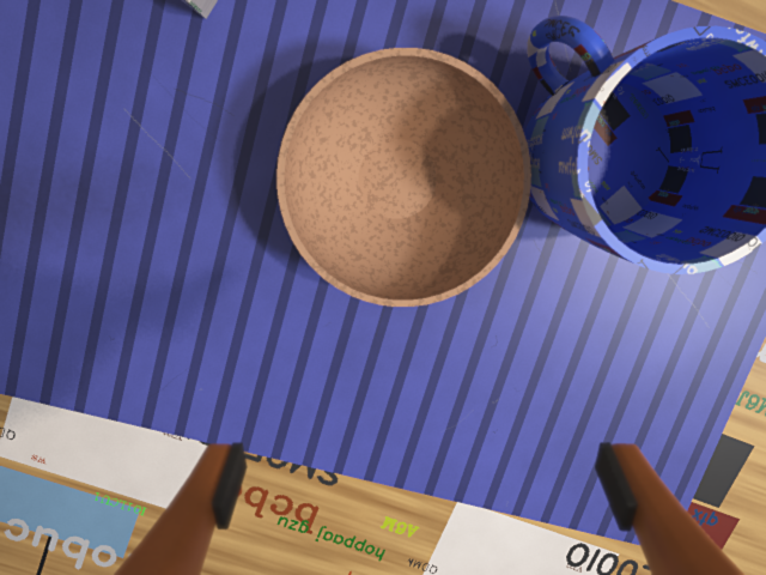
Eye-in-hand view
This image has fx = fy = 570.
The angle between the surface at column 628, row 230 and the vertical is 4°.
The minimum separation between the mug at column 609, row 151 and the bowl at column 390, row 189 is 0.5 centimeters.
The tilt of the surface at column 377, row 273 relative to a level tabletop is 58°.
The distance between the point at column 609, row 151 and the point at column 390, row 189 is 11.9 centimeters.
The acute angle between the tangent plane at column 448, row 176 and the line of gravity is 56°.
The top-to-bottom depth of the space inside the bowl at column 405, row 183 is 4.9 centimeters.
